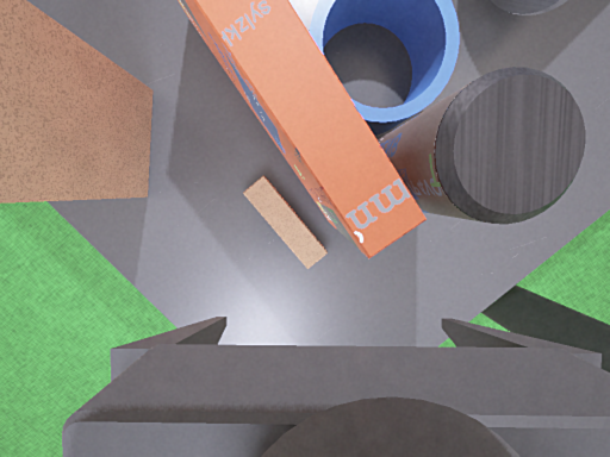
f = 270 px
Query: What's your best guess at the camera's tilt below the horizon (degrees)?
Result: 82
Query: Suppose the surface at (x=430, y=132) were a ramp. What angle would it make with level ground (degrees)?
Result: 90
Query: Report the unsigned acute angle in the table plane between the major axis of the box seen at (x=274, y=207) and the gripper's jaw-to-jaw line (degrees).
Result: 50
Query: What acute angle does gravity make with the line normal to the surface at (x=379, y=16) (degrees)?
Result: 90
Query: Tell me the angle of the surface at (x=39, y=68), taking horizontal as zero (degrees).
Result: 90
